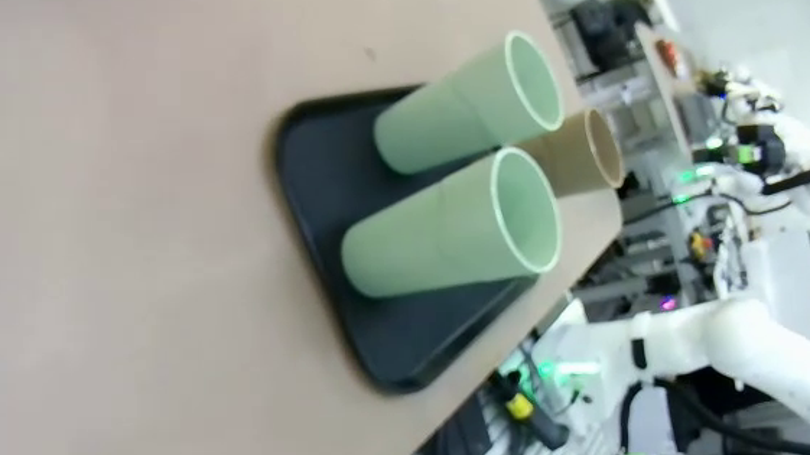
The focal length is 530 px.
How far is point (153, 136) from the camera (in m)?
0.312
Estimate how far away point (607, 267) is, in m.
2.660
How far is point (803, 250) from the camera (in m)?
1.936
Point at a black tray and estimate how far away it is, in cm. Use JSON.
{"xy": [337, 181], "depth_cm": 43.3}
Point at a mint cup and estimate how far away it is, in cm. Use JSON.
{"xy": [484, 224], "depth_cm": 32.1}
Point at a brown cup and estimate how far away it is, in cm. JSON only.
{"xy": [581, 159], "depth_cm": 47.9}
